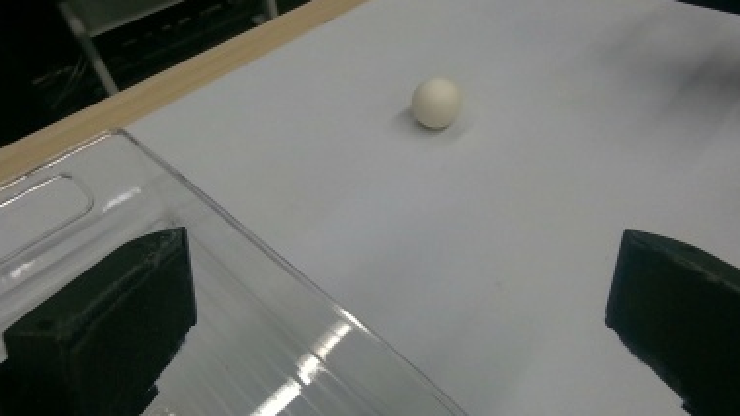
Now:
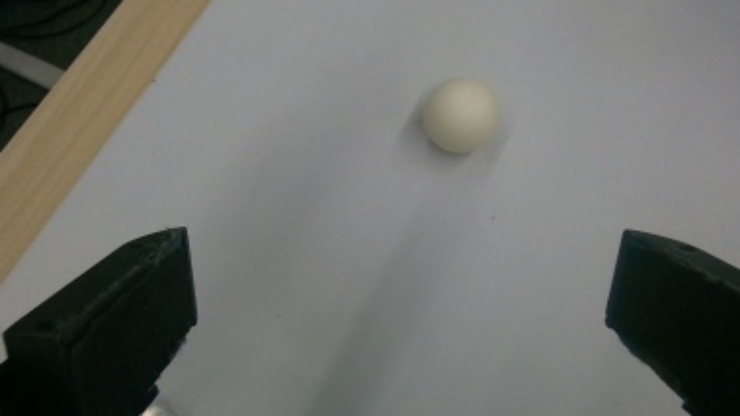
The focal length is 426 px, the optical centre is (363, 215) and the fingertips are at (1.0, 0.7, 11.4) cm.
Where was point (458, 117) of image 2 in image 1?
[433, 100]
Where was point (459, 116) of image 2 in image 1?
[434, 99]
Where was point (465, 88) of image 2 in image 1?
[438, 81]
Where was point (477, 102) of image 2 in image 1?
[446, 90]
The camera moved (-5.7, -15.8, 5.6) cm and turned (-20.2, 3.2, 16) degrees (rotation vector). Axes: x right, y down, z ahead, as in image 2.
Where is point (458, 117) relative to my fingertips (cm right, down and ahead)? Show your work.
Same point in image 1: (433, 100)
Lens distortion: small
Corrected for the turn = (433, 100) rotated by (20.2, -3.2, -16) degrees = (356, -99)
Disparity in y = -99 - 117 = -216 px
Pixels from centre = -99 - 215 = -314 px
Depth = (focal length · move down - pixels from centre · move ahead) / disparity = (426 · (-15.8) - (-314) · 5.6) / (-216) = (-6730.8 - (-1758.4)) / (-216) = -4972.4 / (-216) = 23.0 cm
Right of the camera = (x - centre x) · depth / focal length = (458 - 363) · 23.0 / 426 = 5.1 cm
Down from the camera = (y - centre y) · depth / focal length = (117 - 215) · 23.0 / 426 = -5.3 cm
Offset = (right, down, depth) - fingertips = (5.1, -5.3, 23.0) - (1.0, 0.7, 11.4) = (4.1, -6.0, 11.6) cm
Would the fingertips close on that exact spot? no
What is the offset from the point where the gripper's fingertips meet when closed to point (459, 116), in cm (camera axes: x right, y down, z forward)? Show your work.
Same point in image 1: (434, 99)
Lens distortion: small
Corrected for the turn = (434, 99) rotated by (20.2, -3.2, -16) degrees = (356, -101)
Disparity in y = -101 - 116 = -217 px
Pixels from centre = -101 - 215 = -316 px
Depth = (focal length · move down - pixels from centre · move ahead) / disparity = (426 · (-15.8) - (-316) · 5.6) / (-217) = (-6730.8 - (-1769.6)) / (-217) = -4961.2 / (-217) = 22.9 cm
Right of the camera = (x - centre x) · depth / focal length = (459 - 363) · 22.9 / 426 = 5.2 cm
Down from the camera = (y - centre y) · depth / focal length = (116 - 215) · 22.9 / 426 = -5.3 cm
Offset = (right, down, depth) - fingertips = (5.2, -5.3, 22.9) - (1.0, 0.7, 11.4) = (4.2, -6.0, 11.5) cm
Would the fingertips close on that exact spot? no
